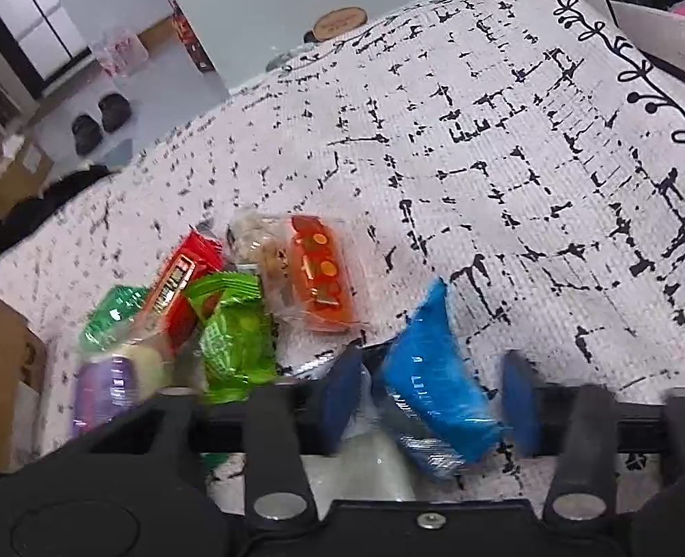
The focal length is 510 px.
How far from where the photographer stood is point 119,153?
1.538 m

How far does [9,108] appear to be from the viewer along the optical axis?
2.501 m

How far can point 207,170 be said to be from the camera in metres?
0.327

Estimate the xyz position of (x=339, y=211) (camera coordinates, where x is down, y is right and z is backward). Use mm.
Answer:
(-31, -2, -234)

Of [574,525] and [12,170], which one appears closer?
[574,525]

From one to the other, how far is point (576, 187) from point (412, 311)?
8.3 cm

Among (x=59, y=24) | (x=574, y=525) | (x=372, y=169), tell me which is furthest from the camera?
(x=59, y=24)

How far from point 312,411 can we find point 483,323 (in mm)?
88

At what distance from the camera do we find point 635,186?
0.162m

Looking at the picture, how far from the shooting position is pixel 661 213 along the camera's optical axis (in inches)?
5.91

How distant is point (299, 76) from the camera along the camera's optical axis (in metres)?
0.341

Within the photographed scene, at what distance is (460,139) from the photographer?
0.235 metres

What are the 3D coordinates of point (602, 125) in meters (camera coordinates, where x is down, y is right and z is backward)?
(-0.063, 0.106, -0.182)

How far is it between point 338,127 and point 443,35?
0.090 m

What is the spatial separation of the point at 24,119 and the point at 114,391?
10.452 feet

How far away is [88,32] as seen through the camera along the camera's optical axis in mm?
2059

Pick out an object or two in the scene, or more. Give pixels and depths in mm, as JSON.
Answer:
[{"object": "blue pack", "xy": [438, 381], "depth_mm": 140}]
